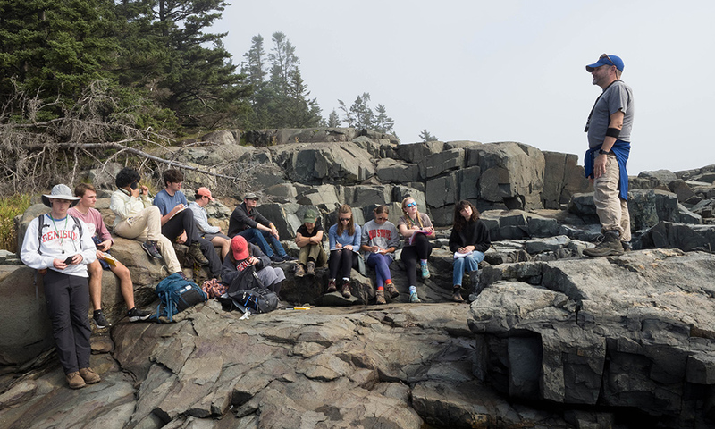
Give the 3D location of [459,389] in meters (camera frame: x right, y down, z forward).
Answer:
(1.03, 1.76, 4.30)

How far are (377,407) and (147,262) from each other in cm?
423

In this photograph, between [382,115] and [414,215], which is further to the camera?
[382,115]

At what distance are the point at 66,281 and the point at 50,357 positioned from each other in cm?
128

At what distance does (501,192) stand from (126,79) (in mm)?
19856

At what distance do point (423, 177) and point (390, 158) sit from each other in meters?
2.69

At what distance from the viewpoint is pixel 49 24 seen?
1260 centimetres

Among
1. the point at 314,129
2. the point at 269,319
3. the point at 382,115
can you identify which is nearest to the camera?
the point at 269,319

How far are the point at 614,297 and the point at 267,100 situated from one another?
166ft

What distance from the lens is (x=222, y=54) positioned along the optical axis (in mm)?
27500

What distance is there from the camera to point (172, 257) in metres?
6.53

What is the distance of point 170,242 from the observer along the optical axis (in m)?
6.63

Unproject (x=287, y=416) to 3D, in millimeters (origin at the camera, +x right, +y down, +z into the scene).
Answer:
(-653, 1876, 3980)

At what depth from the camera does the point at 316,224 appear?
7.78 m

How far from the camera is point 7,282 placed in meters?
5.38

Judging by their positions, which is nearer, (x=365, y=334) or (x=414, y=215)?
(x=365, y=334)

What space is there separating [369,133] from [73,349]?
80.4ft

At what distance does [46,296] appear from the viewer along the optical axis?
4840 mm

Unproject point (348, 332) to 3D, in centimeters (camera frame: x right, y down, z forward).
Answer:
(-12, 149, 543)

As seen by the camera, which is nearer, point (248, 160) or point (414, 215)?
point (414, 215)

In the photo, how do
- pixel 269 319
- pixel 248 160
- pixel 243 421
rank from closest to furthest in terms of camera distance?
pixel 243 421 → pixel 269 319 → pixel 248 160

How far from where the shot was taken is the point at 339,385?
4.43 metres

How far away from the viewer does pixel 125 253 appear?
6.31 m
